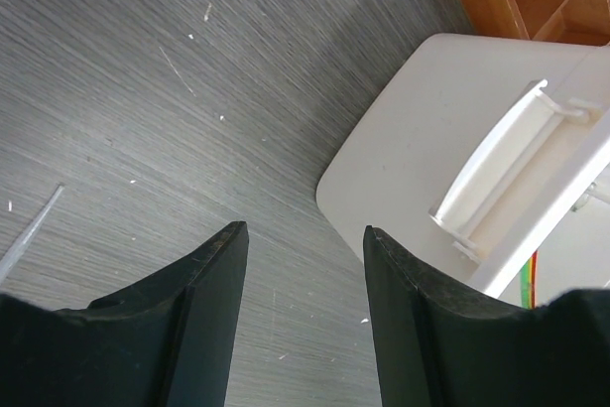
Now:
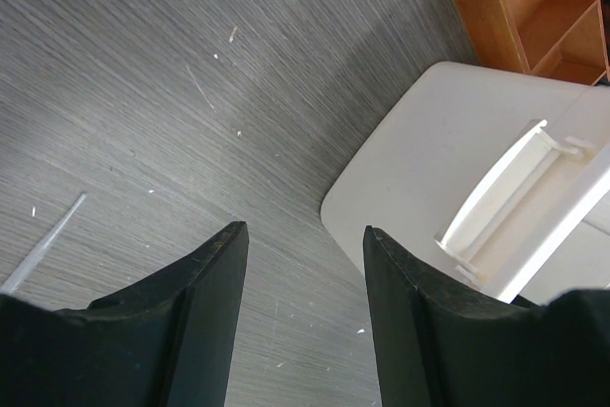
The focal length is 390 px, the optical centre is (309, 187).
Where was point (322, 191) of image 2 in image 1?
[315, 176]
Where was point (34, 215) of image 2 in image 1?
[11, 210]
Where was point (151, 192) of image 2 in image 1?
[132, 182]
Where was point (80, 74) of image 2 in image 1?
[47, 60]
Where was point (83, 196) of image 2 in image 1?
[61, 188]
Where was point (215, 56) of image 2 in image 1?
[190, 36]
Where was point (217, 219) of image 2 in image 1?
[205, 209]
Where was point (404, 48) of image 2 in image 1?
[393, 22]
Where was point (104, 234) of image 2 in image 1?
[87, 228]
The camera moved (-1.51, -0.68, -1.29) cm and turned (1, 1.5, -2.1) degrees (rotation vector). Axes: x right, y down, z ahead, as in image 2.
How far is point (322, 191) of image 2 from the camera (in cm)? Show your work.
Same point in image 1: (315, 176)
Lens distortion: small
Corrected for the turn = (315, 176) rotated by (-1, -1.5, 2.1) degrees = (305, 183)
Disparity in x = 305 - 322 = -17 px
Pixels from centre = 305 - 309 = -4 px
Depth = (focal length × move right - pixels from centre × move ahead) / disparity = (390 × (-1.51) - (-4) × (-1.29)) / (-17) = (-588.9 - 5.16) / (-17) = -594.06 / (-17) = 34.9 cm
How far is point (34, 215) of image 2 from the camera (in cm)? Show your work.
Same point in image 1: (11, 210)
Lens distortion: small
Corrected for the turn = (11, 210) rotated by (-1, -1.5, 2.1) degrees = (-7, 206)
Disparity in x = -7 - 34 = -41 px
Pixels from centre = -7 - 309 = -316 px
Depth = (focal length × move right - pixels from centre × move ahead) / disparity = (390 × (-1.51) - (-316) × (-1.29)) / (-41) = (-588.9 - 407.64) / (-41) = -996.54 / (-41) = 24.3 cm
